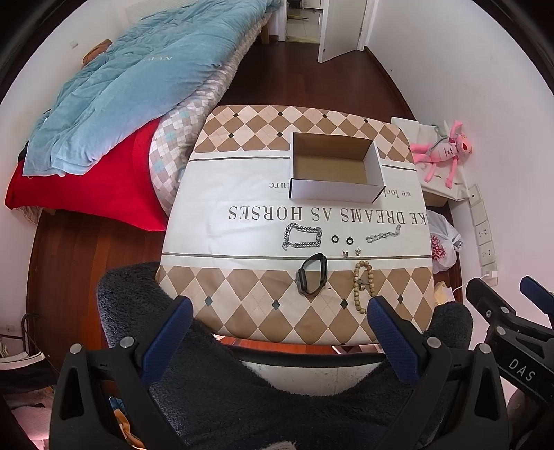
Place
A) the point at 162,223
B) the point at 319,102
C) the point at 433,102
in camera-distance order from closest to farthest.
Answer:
1. the point at 162,223
2. the point at 433,102
3. the point at 319,102

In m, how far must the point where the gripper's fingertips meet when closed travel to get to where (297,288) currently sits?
0.242

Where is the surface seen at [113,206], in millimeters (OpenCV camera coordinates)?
(-571, -99, 569)

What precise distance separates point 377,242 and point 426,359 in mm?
361

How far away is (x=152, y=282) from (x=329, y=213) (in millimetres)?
364

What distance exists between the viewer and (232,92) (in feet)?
3.949

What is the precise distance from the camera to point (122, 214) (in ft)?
1.983

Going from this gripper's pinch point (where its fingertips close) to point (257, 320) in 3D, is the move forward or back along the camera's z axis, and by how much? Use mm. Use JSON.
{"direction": "forward", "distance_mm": 213}

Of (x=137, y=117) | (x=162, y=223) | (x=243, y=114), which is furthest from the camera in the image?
(x=162, y=223)

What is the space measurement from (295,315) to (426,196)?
2.689 feet

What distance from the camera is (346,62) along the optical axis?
140.9 centimetres

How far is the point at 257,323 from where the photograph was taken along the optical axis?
34.3 centimetres

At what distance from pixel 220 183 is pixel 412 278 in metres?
0.448

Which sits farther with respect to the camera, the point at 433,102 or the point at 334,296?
the point at 433,102

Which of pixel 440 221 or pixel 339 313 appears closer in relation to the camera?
pixel 339 313

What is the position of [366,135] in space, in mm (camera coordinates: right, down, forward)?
(234, -266, 485)

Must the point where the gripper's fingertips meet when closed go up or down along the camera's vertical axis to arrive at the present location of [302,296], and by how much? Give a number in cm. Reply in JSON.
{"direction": "down", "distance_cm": 7.2}

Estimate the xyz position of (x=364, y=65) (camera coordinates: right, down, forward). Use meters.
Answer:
(0.818, -1.625, 1.419)

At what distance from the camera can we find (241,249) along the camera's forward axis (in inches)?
15.20

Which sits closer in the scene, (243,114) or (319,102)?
(243,114)

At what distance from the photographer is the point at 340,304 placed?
1.157 feet

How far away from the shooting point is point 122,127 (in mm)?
371

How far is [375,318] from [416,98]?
5.047ft

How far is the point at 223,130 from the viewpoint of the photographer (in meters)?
0.486

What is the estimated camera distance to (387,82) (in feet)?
4.207

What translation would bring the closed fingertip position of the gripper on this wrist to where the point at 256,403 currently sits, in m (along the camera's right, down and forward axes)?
(-0.033, 0.212, 0.109)

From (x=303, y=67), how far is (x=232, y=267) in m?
1.754
